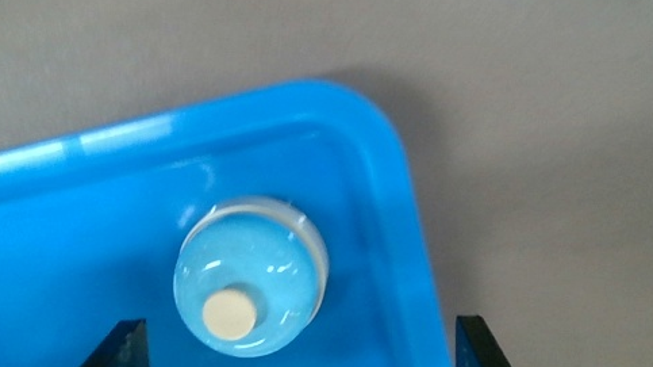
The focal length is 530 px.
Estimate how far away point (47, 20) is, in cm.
22.2
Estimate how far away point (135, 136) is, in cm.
19.5
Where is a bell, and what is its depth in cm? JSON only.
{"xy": [250, 276], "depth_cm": 19.5}
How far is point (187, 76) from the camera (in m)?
0.221
